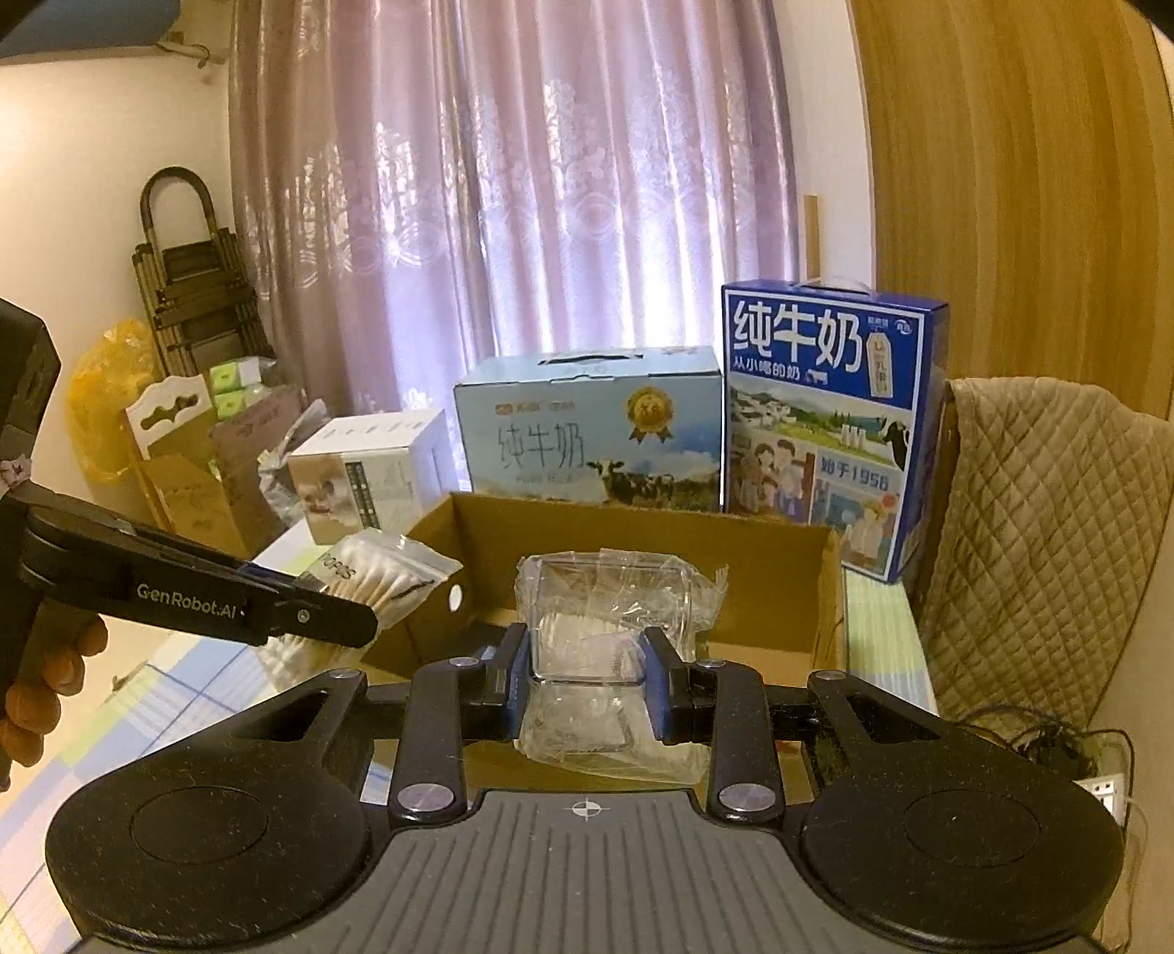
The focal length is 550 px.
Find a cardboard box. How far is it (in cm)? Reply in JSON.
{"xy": [585, 425], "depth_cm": 54.8}
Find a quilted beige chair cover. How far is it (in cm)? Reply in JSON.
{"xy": [1057, 508], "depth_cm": 48.4}
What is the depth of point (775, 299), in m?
0.481
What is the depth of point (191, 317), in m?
1.449
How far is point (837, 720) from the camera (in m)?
0.072
